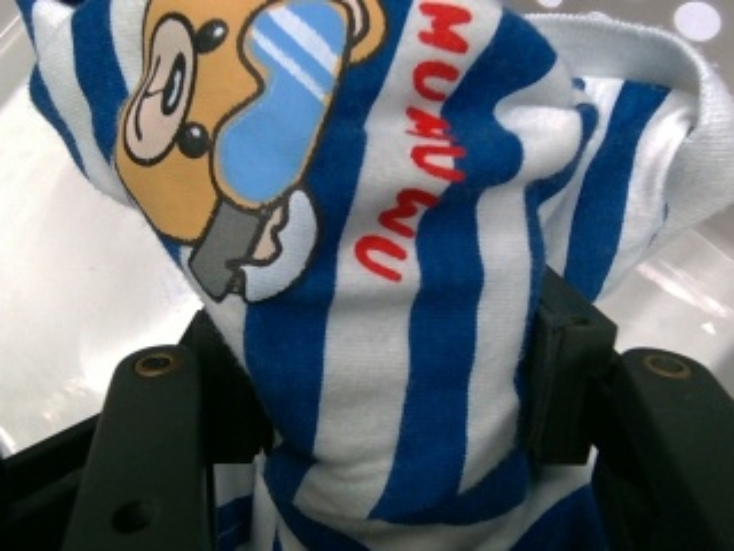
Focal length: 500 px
[request] Along the viewing direction, how far away is the blue-and-white striped cloth at <434, 265>?
(1) 3.7 centimeters
(2) 6.4 centimeters
[reply] (2)
[request] I want the one farther from the camera, the spot at <560, 104> or the spot at <5, 37>.
(1) the spot at <5, 37>
(2) the spot at <560, 104>
[reply] (1)
[request] what is distance between the spot at <108, 74> and the blue-and-white striped cloth at <434, 265>
(1) 4.8 centimeters
(2) 48.7 centimeters
(3) 10.5 centimeters
(4) 22.6 centimeters
[reply] (1)
[request] What is the distance between the camera and the spot at <108, 74>?
(1) 13.0 centimeters
(2) 27.2 centimeters
(3) 6.2 centimeters
(4) 3.0 centimeters
[reply] (3)
